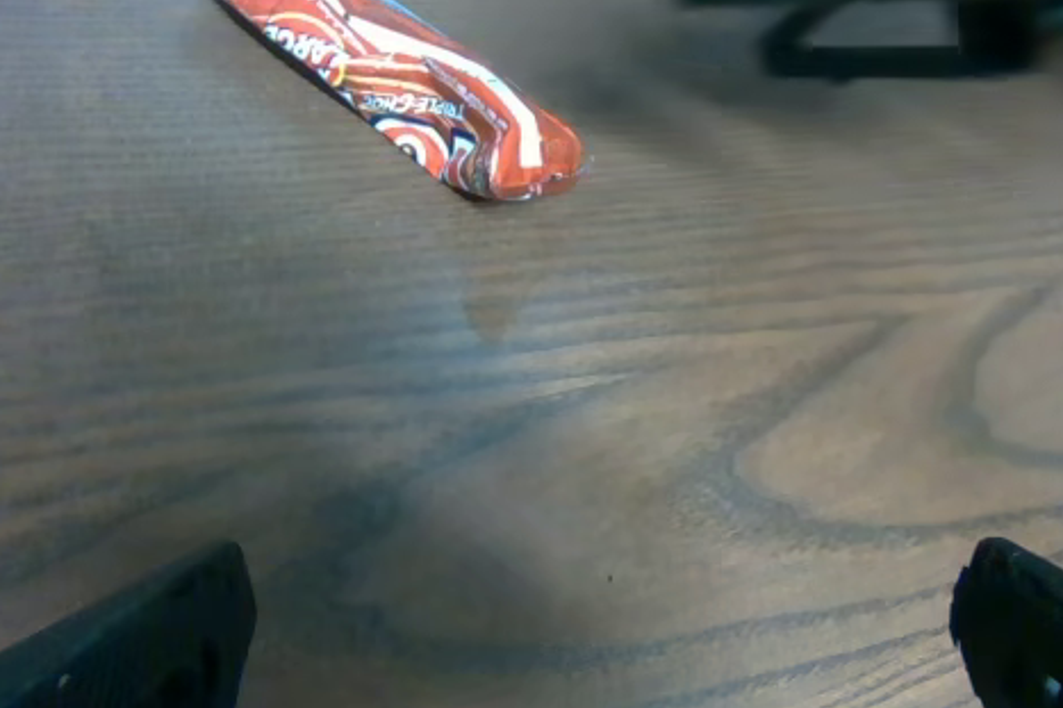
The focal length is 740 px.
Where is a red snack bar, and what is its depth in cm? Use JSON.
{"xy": [490, 144], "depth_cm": 21.8}
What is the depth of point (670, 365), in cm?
23.1
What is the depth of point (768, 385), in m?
0.24
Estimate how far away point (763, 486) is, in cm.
22.1
